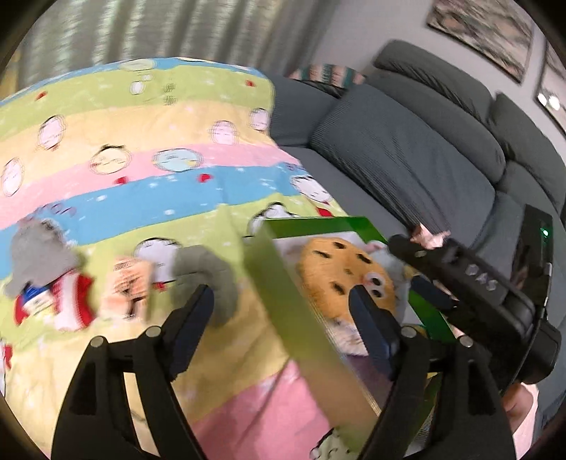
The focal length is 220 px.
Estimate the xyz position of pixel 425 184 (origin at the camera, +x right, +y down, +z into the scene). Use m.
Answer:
(0.430, -0.143, 0.550)

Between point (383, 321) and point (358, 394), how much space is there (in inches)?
4.05

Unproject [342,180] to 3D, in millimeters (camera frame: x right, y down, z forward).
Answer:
(183, -159, 647)

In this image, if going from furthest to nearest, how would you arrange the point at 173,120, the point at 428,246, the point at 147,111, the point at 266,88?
the point at 266,88 > the point at 428,246 > the point at 173,120 > the point at 147,111

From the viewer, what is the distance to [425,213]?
0.546 m

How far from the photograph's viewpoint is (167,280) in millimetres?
222

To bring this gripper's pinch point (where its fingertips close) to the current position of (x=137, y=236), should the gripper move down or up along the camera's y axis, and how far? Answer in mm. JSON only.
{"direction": "up", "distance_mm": 29}

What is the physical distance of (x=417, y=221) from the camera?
55.8 centimetres

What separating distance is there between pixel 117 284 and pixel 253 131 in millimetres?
530

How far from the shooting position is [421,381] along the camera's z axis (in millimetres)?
45

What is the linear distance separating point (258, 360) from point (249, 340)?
0.023 m

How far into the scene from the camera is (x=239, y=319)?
22.0 cm

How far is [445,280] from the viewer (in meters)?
0.104

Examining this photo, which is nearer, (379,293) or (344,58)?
(379,293)

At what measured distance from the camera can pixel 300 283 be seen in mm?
181

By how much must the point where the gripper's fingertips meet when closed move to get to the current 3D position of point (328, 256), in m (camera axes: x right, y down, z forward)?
(0.044, -0.012, 0.076)

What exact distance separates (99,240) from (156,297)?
0.398 ft

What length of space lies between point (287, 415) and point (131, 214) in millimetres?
323

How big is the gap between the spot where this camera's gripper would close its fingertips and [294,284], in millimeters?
55

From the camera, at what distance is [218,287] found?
215 mm

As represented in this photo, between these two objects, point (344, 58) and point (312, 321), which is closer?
point (312, 321)

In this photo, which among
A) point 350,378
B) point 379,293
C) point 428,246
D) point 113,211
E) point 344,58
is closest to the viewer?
point 350,378

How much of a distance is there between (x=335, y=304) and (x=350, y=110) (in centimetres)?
73.1

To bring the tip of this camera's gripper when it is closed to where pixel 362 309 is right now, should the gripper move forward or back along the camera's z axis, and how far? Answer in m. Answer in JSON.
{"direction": "back", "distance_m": 0.039}

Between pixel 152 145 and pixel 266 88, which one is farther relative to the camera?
pixel 266 88

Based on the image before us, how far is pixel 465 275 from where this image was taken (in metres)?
0.090

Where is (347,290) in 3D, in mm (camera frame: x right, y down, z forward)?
(54, 49, 172)
